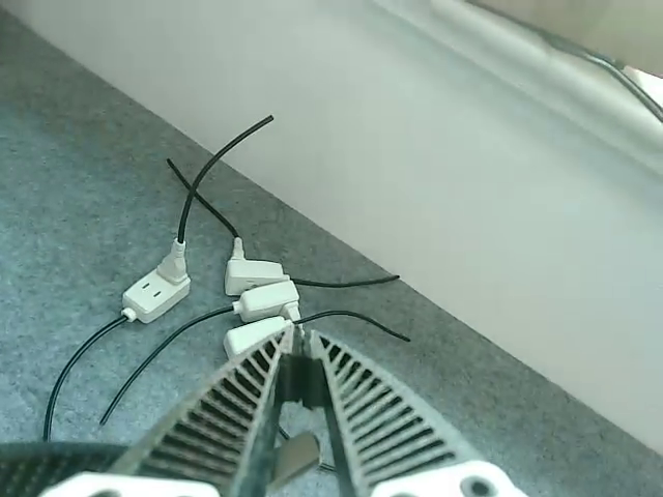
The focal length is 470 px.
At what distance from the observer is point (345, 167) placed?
45.4cm

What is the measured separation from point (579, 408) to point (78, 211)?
47.1 cm

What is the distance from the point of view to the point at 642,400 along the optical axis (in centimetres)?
44.6

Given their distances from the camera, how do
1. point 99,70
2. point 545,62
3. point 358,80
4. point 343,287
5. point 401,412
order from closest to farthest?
point 401,412 < point 545,62 < point 358,80 < point 343,287 < point 99,70

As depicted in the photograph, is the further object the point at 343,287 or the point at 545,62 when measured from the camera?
the point at 343,287

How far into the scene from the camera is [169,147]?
45.5 cm

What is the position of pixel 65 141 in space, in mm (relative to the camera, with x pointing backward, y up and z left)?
(-420, 97, 249)

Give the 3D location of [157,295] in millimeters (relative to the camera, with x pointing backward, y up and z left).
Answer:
(-349, -35, 138)

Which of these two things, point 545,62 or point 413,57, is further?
point 413,57

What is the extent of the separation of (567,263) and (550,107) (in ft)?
0.459

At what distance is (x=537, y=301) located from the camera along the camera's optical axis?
0.442 meters

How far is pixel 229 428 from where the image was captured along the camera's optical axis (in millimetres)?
86

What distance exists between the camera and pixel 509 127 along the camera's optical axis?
0.355 m

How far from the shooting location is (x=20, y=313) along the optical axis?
0.325 m

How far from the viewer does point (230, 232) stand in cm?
42.0

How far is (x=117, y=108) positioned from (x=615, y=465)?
22.37 inches

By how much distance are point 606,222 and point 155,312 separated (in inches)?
13.77

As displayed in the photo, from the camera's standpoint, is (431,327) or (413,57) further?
(431,327)

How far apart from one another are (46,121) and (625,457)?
60.2 cm

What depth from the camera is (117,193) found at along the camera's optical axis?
407 mm

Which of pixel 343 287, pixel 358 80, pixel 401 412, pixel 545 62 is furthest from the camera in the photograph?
pixel 343 287

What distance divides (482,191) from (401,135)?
0.084m

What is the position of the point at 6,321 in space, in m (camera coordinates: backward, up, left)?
(-0.319, -0.049, 0.230)
